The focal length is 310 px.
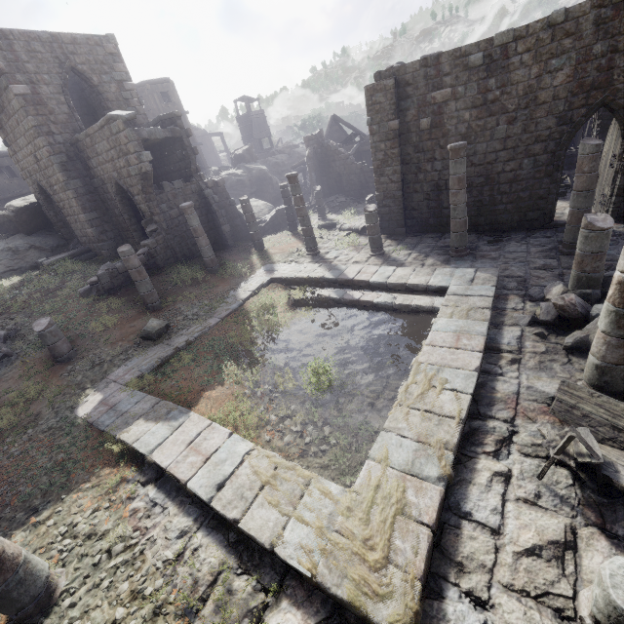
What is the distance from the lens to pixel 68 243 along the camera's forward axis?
20.5 m

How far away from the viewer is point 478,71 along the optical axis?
11.4 meters

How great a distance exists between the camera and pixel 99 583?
478cm

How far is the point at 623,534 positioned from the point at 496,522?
1.42 metres

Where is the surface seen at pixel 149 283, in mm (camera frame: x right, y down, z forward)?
(-6455, -1144, 12406)

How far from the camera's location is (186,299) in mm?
13156

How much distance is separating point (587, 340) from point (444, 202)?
31.1 feet

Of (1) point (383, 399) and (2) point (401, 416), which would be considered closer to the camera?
(2) point (401, 416)

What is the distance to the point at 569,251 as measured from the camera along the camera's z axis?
10.2 metres

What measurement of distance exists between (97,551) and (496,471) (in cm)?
665

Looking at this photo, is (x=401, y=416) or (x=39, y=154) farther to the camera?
(x=39, y=154)

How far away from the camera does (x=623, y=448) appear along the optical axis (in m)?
4.68

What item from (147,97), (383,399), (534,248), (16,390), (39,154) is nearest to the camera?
(383,399)

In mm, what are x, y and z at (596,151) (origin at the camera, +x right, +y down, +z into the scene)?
(7964, -4494, 8742)

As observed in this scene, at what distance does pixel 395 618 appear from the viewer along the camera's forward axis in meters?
3.52

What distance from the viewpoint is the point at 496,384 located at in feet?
20.8

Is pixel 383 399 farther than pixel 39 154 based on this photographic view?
No

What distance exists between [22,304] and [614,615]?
1844cm

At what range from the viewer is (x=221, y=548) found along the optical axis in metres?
4.87

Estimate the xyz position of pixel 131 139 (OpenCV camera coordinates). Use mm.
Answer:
(-7581, -7213, 13078)

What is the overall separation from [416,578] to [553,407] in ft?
12.4

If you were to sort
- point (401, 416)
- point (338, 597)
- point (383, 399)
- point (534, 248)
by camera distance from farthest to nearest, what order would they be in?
point (534, 248) > point (383, 399) > point (401, 416) > point (338, 597)

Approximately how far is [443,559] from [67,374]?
1120 centimetres
